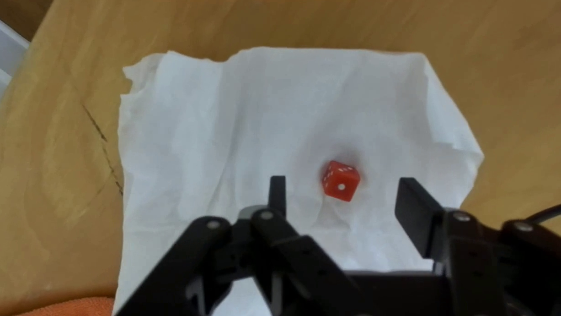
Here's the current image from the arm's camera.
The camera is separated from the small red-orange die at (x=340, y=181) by 175 mm.
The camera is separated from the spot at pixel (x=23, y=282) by 220 mm.
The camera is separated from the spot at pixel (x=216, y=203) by 189 mm.
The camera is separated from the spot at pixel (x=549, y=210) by 198 mm.
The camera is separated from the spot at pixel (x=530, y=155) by 186 mm.
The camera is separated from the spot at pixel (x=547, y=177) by 191 mm.
